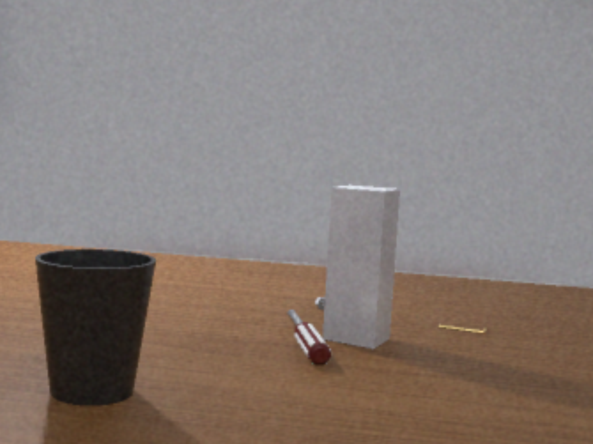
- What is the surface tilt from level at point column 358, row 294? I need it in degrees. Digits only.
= 90
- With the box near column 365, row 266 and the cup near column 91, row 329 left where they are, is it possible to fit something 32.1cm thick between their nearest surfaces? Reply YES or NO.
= NO.
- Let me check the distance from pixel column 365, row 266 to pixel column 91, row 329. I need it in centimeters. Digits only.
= 26.9
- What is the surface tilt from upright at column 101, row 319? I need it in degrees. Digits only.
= 8
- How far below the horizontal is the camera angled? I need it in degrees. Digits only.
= 6
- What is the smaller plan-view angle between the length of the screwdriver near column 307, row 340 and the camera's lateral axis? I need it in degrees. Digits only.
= 80
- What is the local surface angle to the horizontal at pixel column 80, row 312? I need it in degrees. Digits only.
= 82
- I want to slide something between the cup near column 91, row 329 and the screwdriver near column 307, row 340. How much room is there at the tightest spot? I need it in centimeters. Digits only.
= 14.3
